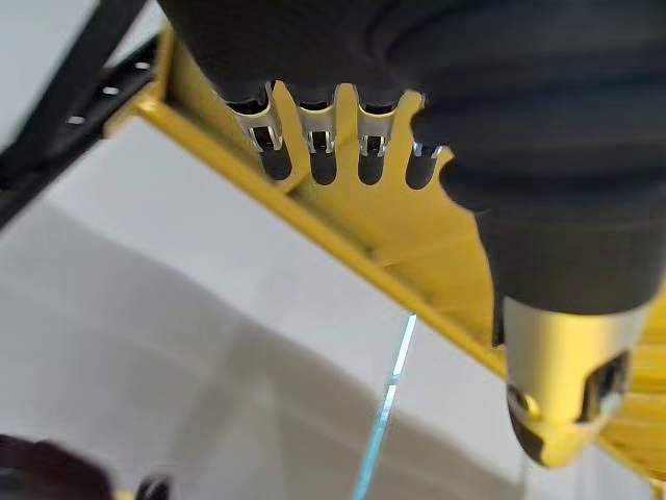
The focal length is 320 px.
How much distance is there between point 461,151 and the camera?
61 mm

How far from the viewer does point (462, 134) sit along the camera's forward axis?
5.9 centimetres

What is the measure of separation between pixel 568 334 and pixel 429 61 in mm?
72

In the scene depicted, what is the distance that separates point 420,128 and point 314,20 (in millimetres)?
28

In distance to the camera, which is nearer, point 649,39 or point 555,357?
point 649,39

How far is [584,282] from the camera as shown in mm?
69

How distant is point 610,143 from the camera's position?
49 mm

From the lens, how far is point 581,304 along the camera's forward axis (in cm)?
7.3

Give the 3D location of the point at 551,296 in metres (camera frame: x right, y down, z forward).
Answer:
(0.048, 0.006, 0.075)

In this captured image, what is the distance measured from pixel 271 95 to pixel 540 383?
0.428ft

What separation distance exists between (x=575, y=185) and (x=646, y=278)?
28 millimetres

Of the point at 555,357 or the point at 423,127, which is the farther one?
the point at 555,357

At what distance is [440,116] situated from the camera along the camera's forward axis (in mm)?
60

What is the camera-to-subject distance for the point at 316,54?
67 millimetres

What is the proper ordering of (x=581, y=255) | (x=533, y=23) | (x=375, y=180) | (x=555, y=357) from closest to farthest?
(x=533, y=23) < (x=581, y=255) < (x=555, y=357) < (x=375, y=180)

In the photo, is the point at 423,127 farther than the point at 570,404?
No

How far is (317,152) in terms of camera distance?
0.18 meters

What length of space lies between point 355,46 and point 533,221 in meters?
0.05

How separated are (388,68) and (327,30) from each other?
13 mm

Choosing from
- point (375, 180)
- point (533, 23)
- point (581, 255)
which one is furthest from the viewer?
point (375, 180)

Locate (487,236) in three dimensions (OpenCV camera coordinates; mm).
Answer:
(34, -7, 75)

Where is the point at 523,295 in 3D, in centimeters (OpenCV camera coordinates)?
(4.5, 0.7, 8.0)

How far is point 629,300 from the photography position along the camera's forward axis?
69 mm
